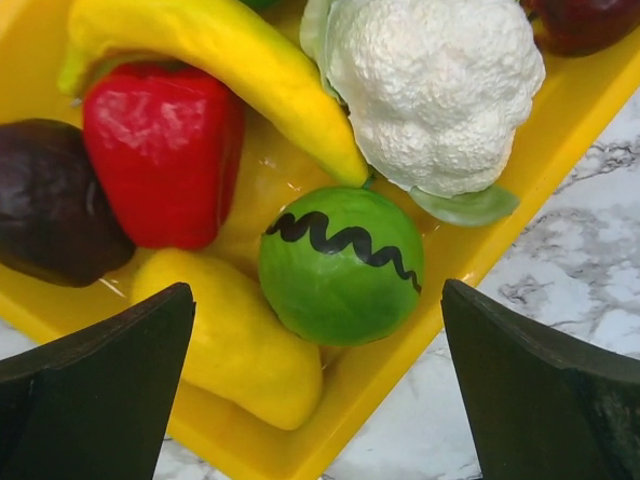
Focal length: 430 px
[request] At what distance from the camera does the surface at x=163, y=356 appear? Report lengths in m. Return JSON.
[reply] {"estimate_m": 0.124}
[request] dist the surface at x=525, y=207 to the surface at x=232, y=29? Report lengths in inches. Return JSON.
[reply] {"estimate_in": 6.1}
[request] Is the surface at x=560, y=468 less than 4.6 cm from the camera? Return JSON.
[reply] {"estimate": false}
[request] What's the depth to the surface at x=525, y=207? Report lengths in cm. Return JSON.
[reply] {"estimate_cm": 19.8}
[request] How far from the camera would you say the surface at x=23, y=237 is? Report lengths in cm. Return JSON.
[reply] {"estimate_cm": 18.6}
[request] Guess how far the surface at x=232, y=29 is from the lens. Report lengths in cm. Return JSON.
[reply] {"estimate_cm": 17.7}
